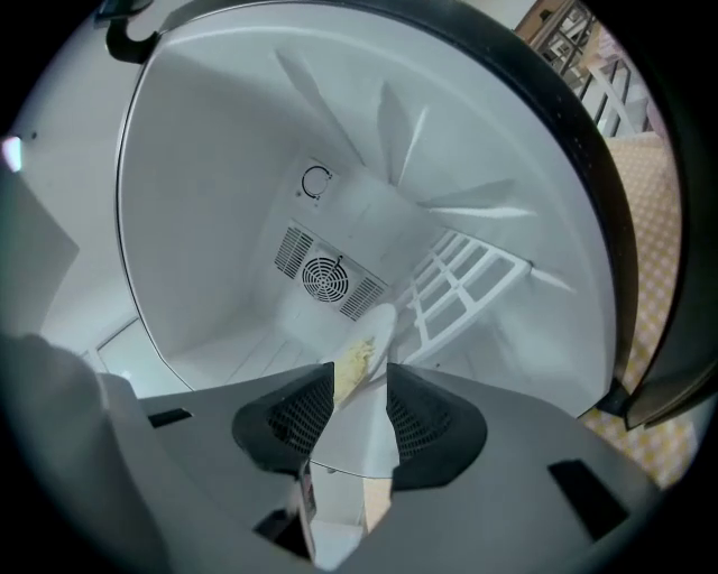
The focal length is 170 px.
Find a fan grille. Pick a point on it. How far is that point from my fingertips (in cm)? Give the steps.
Where the fingertips would meet: pixel (350, 366), depth ≈ 10.7 cm
Fan grille: pixel (325, 278), depth ≈ 27.0 cm
Ahead = object depth - fingertip depth = 27.0 - 10.7 = 16.3 cm
Right of the fingertips ≈ -5.0 cm
Down from the fingertips ≈ -6.6 cm
Distance = sqrt(ahead^2 + right^2 + down^2) = sqrt(16.3^2 + (-5.0)^2 + (-6.6)^2) = 18.3 cm
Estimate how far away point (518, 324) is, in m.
0.18
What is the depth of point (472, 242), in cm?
10.8
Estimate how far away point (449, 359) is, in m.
0.26
